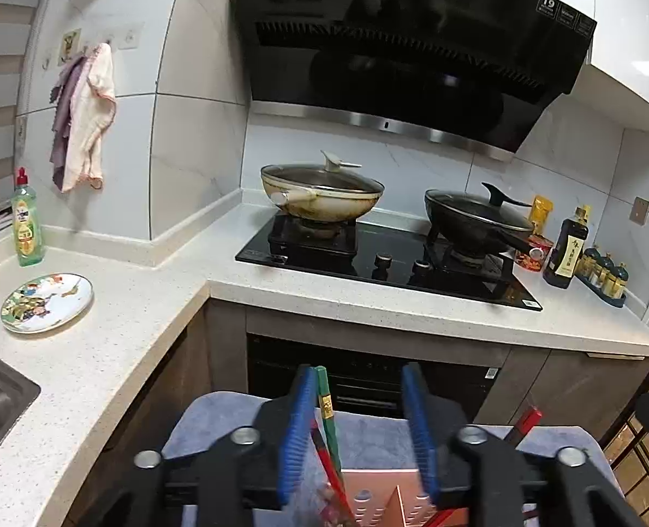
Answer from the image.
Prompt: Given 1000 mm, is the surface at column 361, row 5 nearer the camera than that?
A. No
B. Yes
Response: B. Yes

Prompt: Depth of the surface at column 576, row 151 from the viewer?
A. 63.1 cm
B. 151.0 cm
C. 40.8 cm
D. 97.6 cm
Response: D. 97.6 cm

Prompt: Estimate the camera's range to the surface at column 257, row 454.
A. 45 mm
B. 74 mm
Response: B. 74 mm

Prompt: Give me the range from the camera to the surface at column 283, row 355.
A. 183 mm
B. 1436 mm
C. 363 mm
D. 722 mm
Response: D. 722 mm

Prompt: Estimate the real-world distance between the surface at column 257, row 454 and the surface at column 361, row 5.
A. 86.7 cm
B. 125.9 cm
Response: A. 86.7 cm

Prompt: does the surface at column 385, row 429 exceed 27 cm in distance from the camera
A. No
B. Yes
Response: B. Yes

